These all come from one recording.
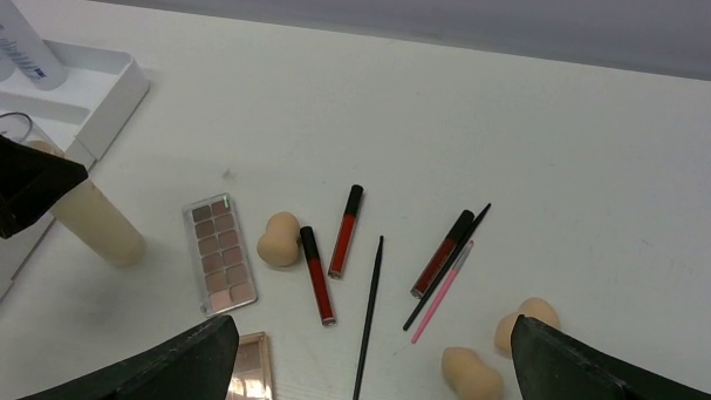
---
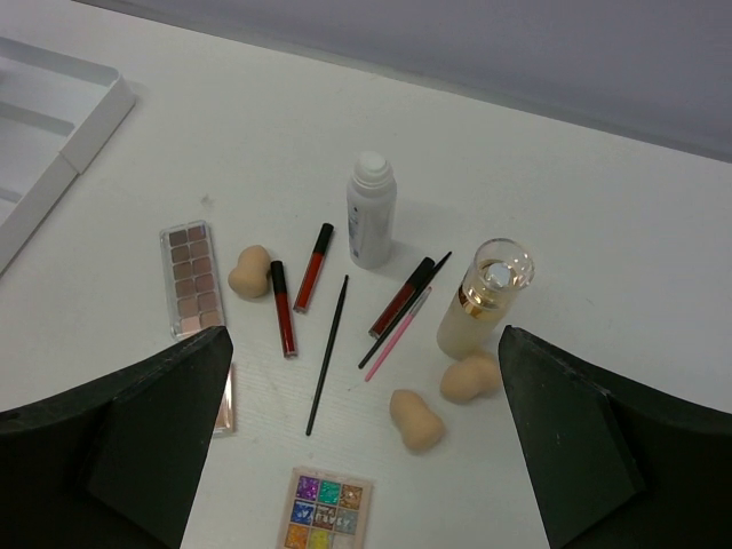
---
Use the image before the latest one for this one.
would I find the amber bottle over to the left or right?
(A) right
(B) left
(B) left
